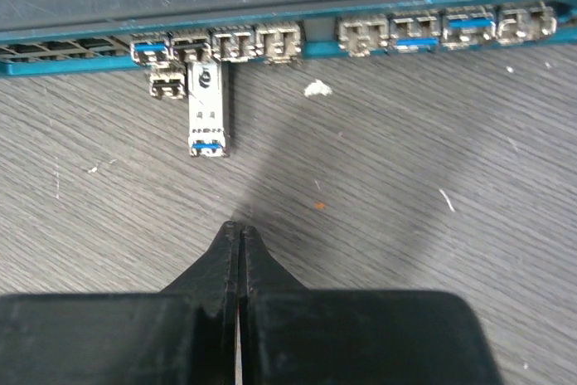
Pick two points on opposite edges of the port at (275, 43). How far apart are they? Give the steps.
True size ≈ 1.4 cm
Edges: (256, 45), (302, 41)
Size in the image = √((302 − 256)² + (45 − 41)²) = 46 px
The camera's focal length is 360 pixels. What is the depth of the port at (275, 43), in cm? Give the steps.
Depth = focal length × true size / size in the image = 360 × 1.4 / 46 = 11.0 cm
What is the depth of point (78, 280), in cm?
17.0
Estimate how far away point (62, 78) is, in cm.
16.1
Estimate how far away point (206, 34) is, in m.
0.114
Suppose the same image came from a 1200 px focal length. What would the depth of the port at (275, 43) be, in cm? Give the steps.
Depth = focal length × true size / size in the image = 1200 × 1.4 / 46 = 36.5 cm
